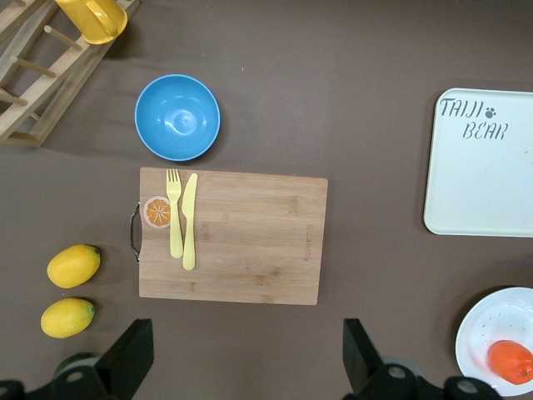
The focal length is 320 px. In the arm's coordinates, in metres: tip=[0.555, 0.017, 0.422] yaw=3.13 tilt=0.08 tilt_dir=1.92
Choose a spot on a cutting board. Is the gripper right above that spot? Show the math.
Cutting board: pixel (258, 221)
Where the gripper would land: (256, 200)
Error right in the image: about 0.002 m
Error up in the image: about -0.038 m
Image right, in the arm's axes = (cos(yaw), sin(yaw)) = (cos(3.13), sin(3.13)) = (-1.000, 0.012)
Image up, in the arm's axes = (-sin(yaw), cos(yaw)) = (-0.012, -1.000)
Move = error right * image right + error up * image up = 0.002 * (-1.000, 0.012) + (-0.038) * (-0.012, -1.000) = (-0.002, 0.038) m
Goal = tip + move = (0.555, 0.017) + (-0.002, 0.038) = (0.553, 0.055) m
Distance to move = sqrt((-0.002)^2 + 0.038^2) = 0.038 m
Lined up (within 0.02 m)? 0.038 >= 0.02, so no
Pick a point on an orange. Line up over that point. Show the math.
Orange: pixel (158, 204)
Where the gripper would land: (256, 200)
Error right in the image: about -0.173 m
Error up in the image: about -0.003 m
Image right, in the arm's axes = (cos(yaw), sin(yaw)) = (cos(3.13), sin(3.13)) = (-1.000, 0.012)
Image up, in the arm's axes = (-sin(yaw), cos(yaw)) = (-0.012, -1.000)
Move = error right * image right + error up * image up = -0.173 * (-1.000, 0.012) + (-0.003) * (-0.012, -1.000) = (0.173, 0.001) m
Goal = tip + move = (0.555, 0.017) + (0.173, 0.001) = (0.728, 0.018) m
Distance to move = sqrt(0.173^2 + 0.001^2) = 0.173 m
Already lined up (within 0.02 m)? 0.173 >= 0.02, so no
